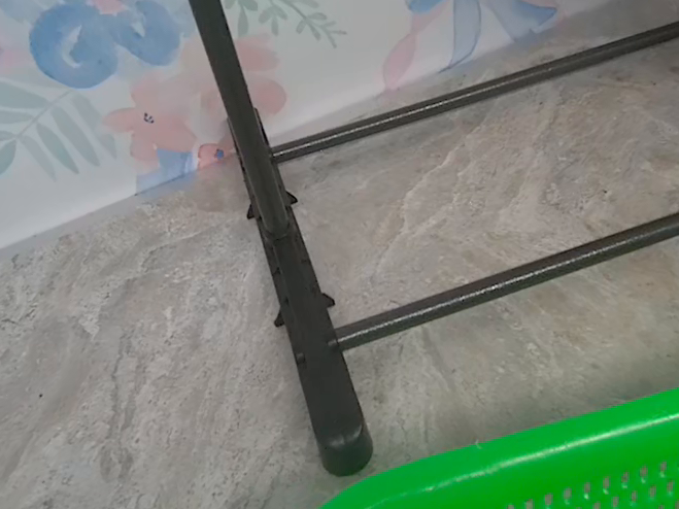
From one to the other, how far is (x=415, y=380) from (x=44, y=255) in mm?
300

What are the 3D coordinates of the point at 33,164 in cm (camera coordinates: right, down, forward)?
(-23.5, -6.7, 54.3)

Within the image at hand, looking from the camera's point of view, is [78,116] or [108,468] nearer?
[108,468]

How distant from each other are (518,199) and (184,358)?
0.793 ft

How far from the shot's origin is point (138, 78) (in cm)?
53.5

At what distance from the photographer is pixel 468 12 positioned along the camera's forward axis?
613 mm

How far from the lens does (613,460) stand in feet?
0.814

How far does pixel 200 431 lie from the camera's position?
1.312 feet

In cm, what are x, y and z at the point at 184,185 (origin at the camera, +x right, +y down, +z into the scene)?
(-12.1, -5.3, 55.3)

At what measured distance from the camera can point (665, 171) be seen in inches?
18.47

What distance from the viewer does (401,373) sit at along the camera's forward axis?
0.401 meters

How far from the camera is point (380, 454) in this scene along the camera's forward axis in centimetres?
37.1

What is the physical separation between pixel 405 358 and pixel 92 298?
0.735 ft

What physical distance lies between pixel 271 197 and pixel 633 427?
0.846ft

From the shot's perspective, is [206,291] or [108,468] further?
[206,291]

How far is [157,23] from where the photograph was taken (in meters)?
0.516

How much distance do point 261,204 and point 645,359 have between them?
0.789 feet

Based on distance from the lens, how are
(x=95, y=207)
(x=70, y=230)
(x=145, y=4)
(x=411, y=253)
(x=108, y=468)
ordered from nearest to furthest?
(x=108, y=468), (x=411, y=253), (x=145, y=4), (x=70, y=230), (x=95, y=207)

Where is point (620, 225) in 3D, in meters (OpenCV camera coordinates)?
(0.184, -0.019, 0.445)

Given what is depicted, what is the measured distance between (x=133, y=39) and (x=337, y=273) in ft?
0.756

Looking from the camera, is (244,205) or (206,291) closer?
(206,291)

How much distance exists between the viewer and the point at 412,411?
1.259 ft

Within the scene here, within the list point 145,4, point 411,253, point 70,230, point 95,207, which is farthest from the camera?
point 95,207
